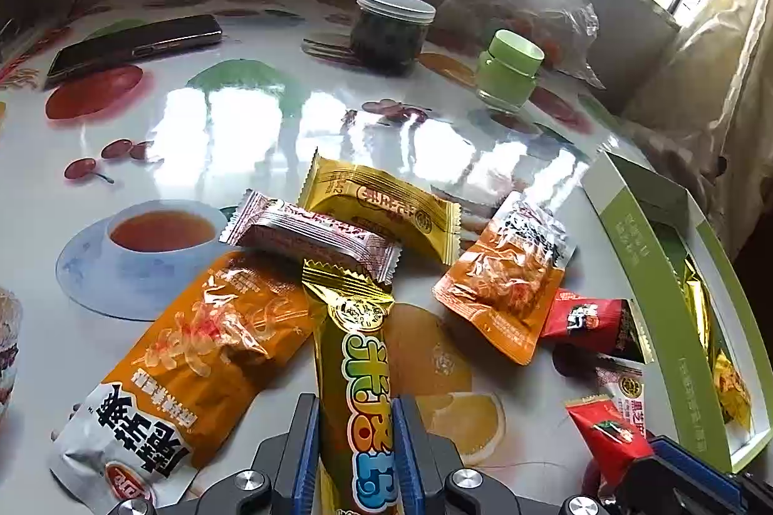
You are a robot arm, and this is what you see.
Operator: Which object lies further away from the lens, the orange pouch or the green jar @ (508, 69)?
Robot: the green jar
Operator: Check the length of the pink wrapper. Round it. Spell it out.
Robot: seven centimetres
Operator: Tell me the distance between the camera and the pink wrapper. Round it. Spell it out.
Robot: fifteen centimetres
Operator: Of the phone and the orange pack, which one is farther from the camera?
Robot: the phone
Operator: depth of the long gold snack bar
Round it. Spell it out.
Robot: twelve centimetres
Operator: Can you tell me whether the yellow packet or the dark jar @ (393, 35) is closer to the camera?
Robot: the yellow packet
